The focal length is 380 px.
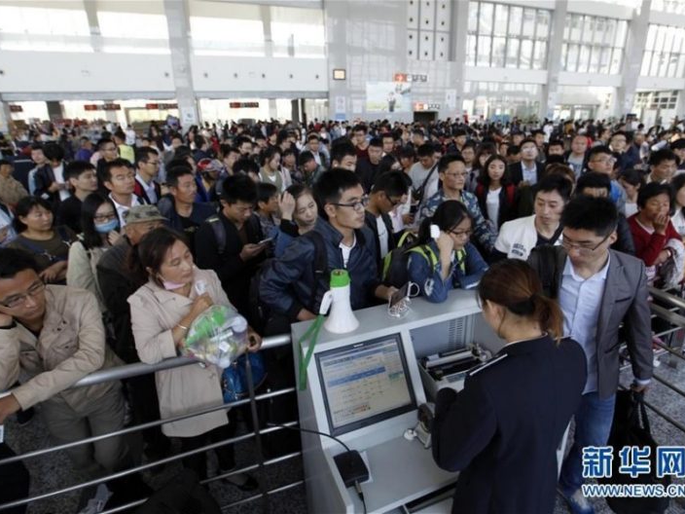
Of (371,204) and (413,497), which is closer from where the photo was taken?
(413,497)

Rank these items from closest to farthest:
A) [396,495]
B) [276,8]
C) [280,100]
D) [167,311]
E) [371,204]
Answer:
[396,495] < [167,311] < [371,204] < [276,8] < [280,100]

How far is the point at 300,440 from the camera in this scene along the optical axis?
225 cm

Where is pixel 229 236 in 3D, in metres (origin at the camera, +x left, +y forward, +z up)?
(0.82, 2.77, 0.15)

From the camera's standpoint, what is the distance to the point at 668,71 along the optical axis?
81.8 feet

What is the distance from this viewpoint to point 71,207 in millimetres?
3462

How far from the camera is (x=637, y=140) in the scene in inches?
336

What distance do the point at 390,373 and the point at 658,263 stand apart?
2319 millimetres

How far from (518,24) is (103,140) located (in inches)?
876

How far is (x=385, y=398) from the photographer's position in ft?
5.18

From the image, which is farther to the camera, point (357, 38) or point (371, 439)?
point (357, 38)

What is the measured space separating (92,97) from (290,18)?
886 centimetres

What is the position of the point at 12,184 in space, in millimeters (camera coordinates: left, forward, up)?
(4076, 4716, 895)

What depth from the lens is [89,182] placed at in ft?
11.7

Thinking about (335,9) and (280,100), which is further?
(280,100)

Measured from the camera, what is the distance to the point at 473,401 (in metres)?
1.11

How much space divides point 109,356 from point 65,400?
10.1 inches

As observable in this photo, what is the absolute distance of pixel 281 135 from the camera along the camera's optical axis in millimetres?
8418

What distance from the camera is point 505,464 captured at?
3.86 feet

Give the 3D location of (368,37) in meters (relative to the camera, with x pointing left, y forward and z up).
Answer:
(-1.19, 17.75, 10.17)

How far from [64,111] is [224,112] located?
23.4 feet

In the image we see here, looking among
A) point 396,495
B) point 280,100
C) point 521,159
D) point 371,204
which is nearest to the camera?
point 396,495

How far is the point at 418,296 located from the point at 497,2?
921 inches
